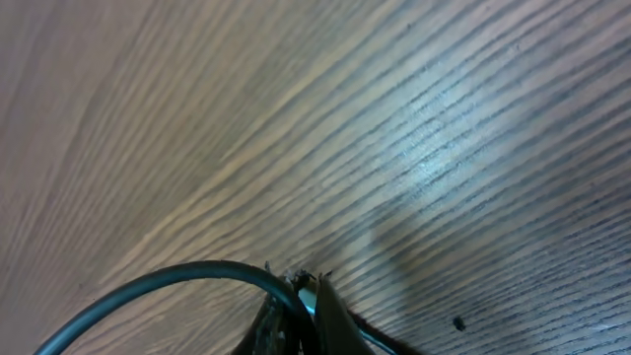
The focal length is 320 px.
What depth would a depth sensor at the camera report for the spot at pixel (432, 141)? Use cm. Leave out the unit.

12.9

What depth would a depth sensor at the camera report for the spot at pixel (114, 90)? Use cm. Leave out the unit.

23.2

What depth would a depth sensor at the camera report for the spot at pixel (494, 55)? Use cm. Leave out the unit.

11.7

